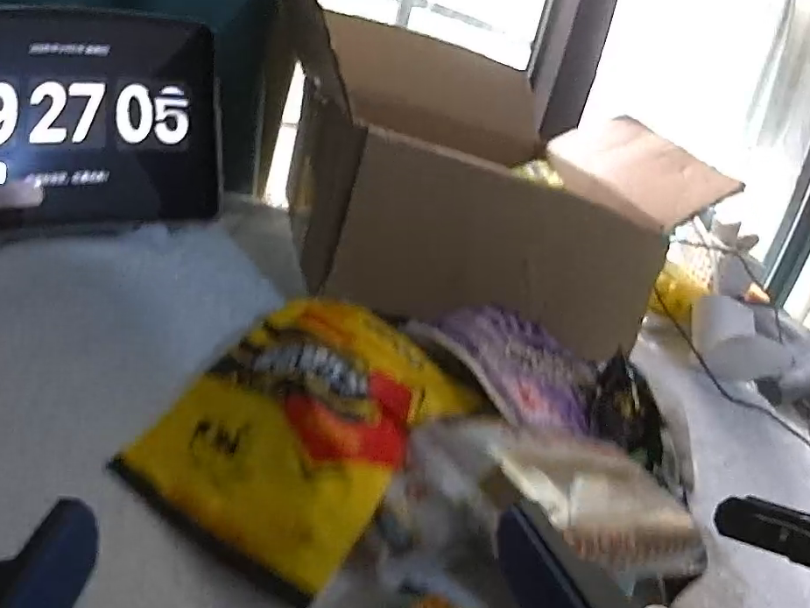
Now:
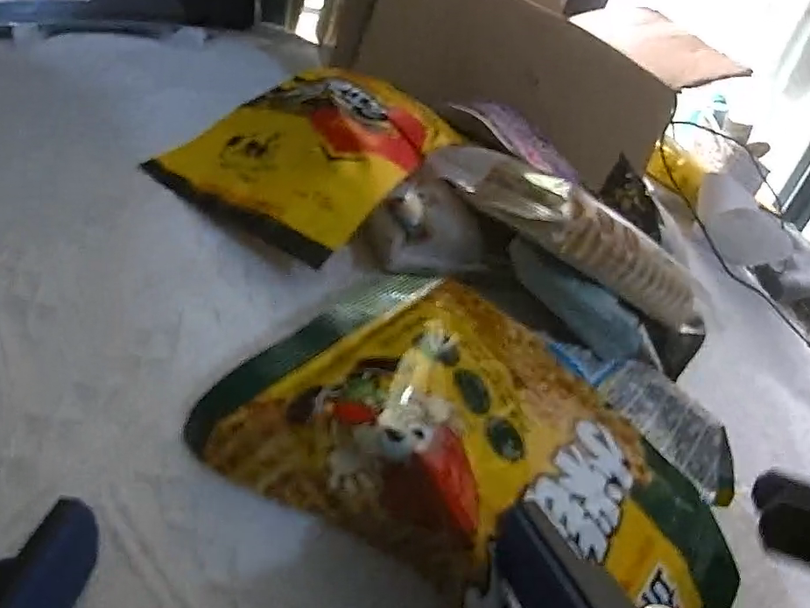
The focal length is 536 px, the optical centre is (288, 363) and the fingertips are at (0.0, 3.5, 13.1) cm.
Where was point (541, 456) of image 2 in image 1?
out of view
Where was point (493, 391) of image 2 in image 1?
out of view
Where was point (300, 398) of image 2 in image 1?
out of view
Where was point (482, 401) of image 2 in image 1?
out of view
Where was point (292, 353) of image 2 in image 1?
out of view
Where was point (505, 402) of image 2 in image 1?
out of view
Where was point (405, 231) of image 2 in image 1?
[391, 545]
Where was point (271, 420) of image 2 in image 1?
out of view
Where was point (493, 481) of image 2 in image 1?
out of view
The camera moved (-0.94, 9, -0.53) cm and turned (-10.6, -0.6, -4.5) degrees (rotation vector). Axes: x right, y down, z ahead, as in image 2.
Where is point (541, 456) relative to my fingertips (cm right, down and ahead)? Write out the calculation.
Match in image 1: out of view, so can't triangulate
Estimated depth: about 14.8 cm
Right of the camera: about 7.7 cm
Down from the camera: about 2.8 cm
Offset = (right, down, depth) - fingertips = (7.7, 2.8, 14.8) - (0.0, 3.5, 13.1) = (7.7, -0.7, 1.7) cm
Between the fingers? no
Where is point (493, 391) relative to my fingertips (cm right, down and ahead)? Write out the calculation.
Match in image 1: out of view, so can't triangulate
Estimated depth: about 16.0 cm
Right of the camera: about 6.5 cm
Down from the camera: about 0.9 cm
Offset = (right, down, depth) - fingertips = (6.5, 0.9, 16.0) - (0.0, 3.5, 13.1) = (6.5, -2.6, 2.9) cm
Between the fingers? no
